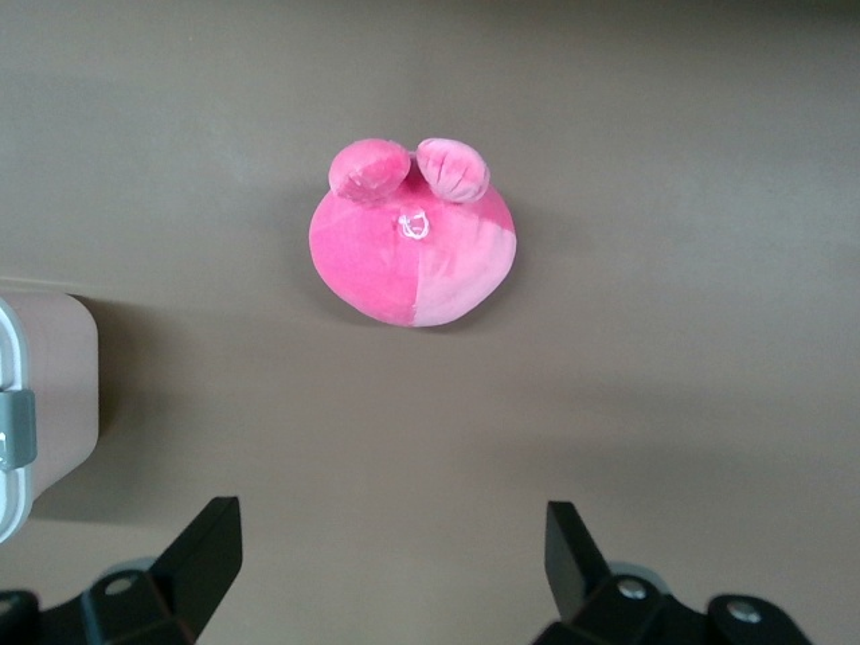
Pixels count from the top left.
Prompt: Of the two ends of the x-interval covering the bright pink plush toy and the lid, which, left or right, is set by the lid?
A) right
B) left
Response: B

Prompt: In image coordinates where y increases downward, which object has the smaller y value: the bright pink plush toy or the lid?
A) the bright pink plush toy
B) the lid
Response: A

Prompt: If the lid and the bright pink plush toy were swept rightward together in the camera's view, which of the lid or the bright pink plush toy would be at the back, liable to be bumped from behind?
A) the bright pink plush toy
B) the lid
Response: B

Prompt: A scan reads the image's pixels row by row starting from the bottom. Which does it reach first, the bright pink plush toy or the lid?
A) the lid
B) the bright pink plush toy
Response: A

